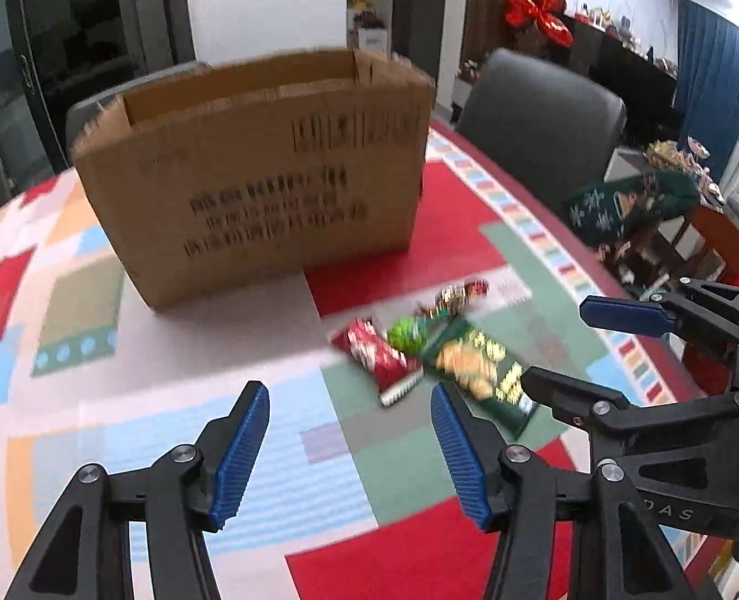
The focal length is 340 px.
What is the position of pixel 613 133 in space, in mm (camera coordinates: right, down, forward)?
(486, -325, 489)

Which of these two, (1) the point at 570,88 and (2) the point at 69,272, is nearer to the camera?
(2) the point at 69,272

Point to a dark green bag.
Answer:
[633,207]

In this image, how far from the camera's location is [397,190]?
243 millimetres

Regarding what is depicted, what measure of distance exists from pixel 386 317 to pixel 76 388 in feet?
0.854

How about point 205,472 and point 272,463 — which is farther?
point 272,463

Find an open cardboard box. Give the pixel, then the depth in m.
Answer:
(254, 168), 0.189 m

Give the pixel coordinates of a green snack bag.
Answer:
[482, 374]

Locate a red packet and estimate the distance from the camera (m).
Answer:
(374, 357), 0.212 m

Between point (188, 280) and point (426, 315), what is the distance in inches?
7.15

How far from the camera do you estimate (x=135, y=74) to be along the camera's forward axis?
1010mm

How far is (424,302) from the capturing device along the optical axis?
0.870ft

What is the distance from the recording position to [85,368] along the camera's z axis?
20.5 cm

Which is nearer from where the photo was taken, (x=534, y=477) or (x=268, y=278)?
(x=534, y=477)

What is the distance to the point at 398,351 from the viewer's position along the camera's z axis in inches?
8.61

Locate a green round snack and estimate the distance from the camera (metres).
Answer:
[407,335], 0.221 metres

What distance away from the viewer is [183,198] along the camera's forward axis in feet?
0.604

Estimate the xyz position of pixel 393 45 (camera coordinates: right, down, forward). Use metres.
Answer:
(0.278, -2.559, 2.749)

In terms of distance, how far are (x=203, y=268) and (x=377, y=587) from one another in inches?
9.50

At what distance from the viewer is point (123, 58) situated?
1817 mm

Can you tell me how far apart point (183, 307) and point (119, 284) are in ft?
0.294

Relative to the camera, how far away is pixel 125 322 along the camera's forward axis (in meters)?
0.237
